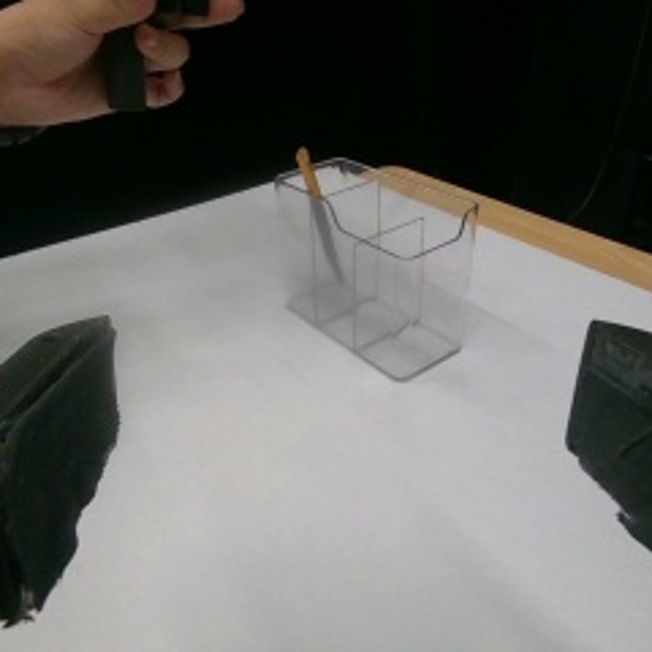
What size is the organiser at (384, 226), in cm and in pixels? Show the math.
True span: about 12.4 cm
Edge pixels: (358, 355), (379, 172)
Apparent span = sqrt((379 - 358)^2 + (355 - 172)^2) = 184 px
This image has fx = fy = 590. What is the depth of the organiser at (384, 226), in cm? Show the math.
Distance from the camera = focal length * true span / apparent span = 590 * 12.4 / 184 = 39.8 cm
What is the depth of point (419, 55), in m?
1.51
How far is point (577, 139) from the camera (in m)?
1.35
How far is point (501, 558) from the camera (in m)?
0.26
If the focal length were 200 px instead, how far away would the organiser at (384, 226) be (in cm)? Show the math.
Distance from the camera = focal length * true span / apparent span = 200 * 12.4 / 184 = 13.5 cm
